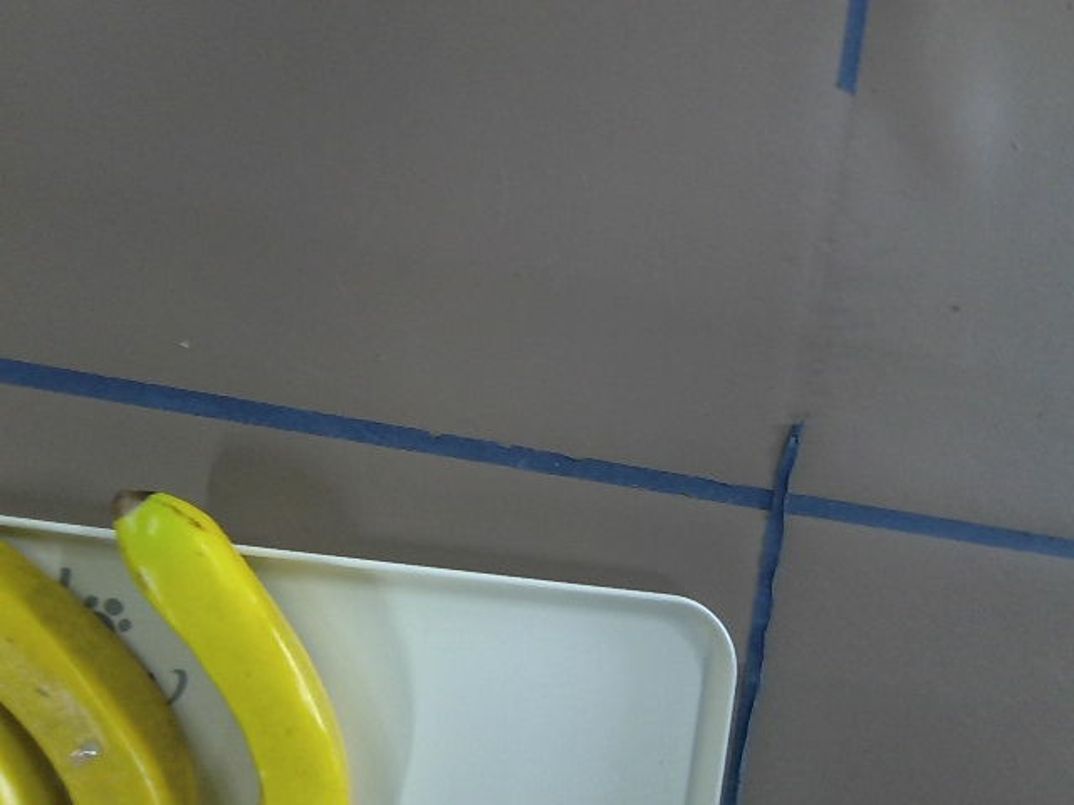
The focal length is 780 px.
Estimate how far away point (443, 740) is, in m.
0.338
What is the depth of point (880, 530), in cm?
38.1
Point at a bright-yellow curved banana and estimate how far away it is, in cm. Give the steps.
Location: (185, 562)
Endpoints: (203, 666), (283, 621)
Size in pixels = √((283 - 203)² + (666 - 621)²) = 92 px
Physical size ≈ 3.2 cm
Depth = focal length × physical size / size in pixels = 780 × 3.2 / 92 = 27.1 cm
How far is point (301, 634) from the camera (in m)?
0.330
